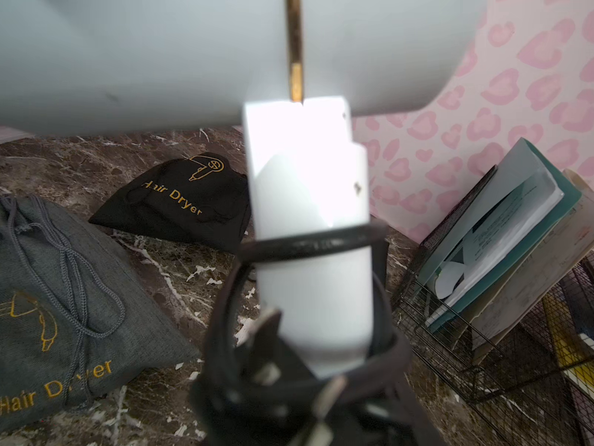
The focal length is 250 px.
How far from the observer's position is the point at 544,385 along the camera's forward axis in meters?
0.469

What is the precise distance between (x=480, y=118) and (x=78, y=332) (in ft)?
2.339

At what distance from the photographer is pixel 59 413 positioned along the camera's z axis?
0.821 ft

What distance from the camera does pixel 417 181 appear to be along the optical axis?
2.031ft

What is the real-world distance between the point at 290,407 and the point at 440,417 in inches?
17.64

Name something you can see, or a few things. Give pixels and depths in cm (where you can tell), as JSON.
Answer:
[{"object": "bulging grey pouch", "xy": [33, 309], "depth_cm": 24.8}, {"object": "black cord", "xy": [311, 243]}]

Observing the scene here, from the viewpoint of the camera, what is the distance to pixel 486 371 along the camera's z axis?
43.9 centimetres

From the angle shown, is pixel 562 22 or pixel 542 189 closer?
pixel 542 189

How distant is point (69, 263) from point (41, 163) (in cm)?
29.7

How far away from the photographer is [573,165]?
47.4 cm

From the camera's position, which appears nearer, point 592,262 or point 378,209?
point 592,262

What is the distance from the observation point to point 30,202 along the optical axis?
0.846 ft

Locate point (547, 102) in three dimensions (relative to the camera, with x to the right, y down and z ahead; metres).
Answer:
(0.495, -0.222, 0.450)

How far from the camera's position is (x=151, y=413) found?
26.9 centimetres

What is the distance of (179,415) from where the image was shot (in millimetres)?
274

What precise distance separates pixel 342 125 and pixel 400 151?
0.617 m

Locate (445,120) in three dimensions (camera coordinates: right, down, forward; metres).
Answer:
(0.337, -0.216, 0.534)

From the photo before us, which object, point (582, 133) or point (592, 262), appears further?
point (582, 133)
